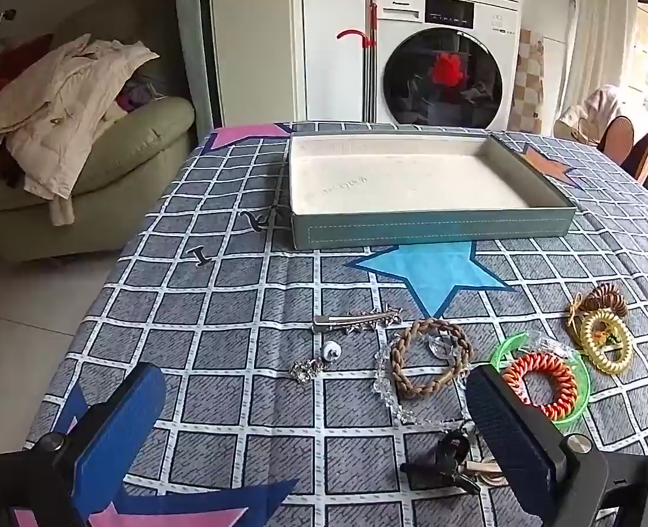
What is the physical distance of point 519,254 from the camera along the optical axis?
29.9cm

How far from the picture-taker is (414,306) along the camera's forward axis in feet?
0.84

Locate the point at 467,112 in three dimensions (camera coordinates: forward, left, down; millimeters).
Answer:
(1299, -591, -614)

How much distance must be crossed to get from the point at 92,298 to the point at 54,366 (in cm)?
28.3

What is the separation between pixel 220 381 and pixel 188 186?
0.29 metres

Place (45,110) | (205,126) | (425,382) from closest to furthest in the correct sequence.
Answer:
(425,382)
(45,110)
(205,126)

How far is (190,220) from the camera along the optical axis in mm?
358

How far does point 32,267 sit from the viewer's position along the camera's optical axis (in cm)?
113.7

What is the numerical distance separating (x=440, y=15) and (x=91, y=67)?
4.078 feet

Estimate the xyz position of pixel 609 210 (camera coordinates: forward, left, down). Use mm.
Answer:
(373, -390, -71)

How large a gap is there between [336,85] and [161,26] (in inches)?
29.49

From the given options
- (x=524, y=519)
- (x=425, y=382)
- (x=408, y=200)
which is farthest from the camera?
(x=408, y=200)

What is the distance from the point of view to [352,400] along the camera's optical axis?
19.6 cm

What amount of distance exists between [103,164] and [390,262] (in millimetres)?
921

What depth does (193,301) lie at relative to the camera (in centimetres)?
26.6

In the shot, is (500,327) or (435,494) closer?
(435,494)

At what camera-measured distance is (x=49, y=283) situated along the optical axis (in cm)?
107.3

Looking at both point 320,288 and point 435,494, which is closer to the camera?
point 435,494

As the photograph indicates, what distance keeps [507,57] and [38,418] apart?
163.4cm

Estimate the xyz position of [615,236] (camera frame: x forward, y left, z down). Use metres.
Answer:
(0.318, -0.340, -0.030)

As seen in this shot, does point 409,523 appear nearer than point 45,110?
Yes

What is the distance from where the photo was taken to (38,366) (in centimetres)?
80.7

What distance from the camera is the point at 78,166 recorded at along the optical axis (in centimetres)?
81.8
